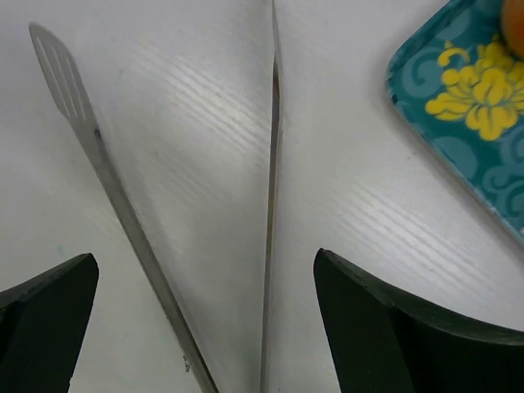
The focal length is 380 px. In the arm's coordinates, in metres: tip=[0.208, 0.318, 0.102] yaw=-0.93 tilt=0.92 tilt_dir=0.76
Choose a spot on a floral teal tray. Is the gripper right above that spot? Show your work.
Floral teal tray: at (454, 77)
Going straight down, the gripper lands at: (228, 249)
Offset right in the image ≈ 0.123 m
Offset up in the image ≈ 0.091 m
Image right, in the arm's axes = (cos(yaw), sin(yaw)) = (cos(-0.93), sin(-0.93)) = (0.598, -0.802)
Image up, in the arm's axes = (-sin(yaw), cos(yaw)) = (0.802, 0.598)
Move = offset right × image right + offset up × image up = 0.123 × (0.598, -0.802) + 0.091 × (0.802, 0.598) = (0.147, -0.044) m
Target = tip + move = (0.208, 0.318) + (0.147, -0.044) = (0.355, 0.274) m
Distance to move = √(0.147² + (-0.044)²) = 0.153 m
Lined up (within 0.02 m)? 0.153 ≥ 0.02, so no
